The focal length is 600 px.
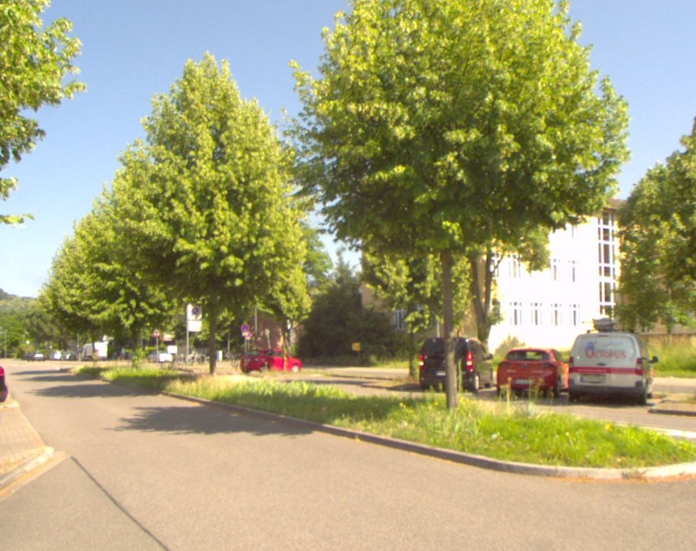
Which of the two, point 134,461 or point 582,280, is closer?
point 134,461

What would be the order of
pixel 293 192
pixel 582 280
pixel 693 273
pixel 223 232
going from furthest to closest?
pixel 582 280 → pixel 223 232 → pixel 693 273 → pixel 293 192

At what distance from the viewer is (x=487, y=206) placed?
347 inches

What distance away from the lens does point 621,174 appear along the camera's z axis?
8423 millimetres

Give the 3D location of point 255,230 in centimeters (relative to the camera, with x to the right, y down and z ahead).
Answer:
(-259, -119, 1692)

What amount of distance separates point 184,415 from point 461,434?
25.1 ft

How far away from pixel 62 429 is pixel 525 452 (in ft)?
31.2

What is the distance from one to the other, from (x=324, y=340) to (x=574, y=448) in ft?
122

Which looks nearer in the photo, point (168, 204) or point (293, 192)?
point (293, 192)

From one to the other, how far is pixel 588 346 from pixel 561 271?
117ft

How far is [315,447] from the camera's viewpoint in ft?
29.9

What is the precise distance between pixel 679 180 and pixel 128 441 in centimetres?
1252

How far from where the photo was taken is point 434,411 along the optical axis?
9709 millimetres

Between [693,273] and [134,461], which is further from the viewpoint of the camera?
[693,273]

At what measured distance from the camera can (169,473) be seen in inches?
299

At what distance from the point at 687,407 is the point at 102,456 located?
12.2 metres

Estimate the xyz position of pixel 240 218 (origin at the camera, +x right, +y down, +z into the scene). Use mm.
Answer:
(-3094, -1559, 17474)

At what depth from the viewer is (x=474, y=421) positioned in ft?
29.5

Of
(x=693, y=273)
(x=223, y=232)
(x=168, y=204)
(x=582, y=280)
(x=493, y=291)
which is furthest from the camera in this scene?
(x=582, y=280)

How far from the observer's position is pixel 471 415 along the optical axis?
912 cm

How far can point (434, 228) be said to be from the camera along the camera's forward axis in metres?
8.31

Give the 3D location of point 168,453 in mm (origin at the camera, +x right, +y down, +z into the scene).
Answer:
(-2785, 2749, 9042)

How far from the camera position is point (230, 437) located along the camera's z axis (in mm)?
10358
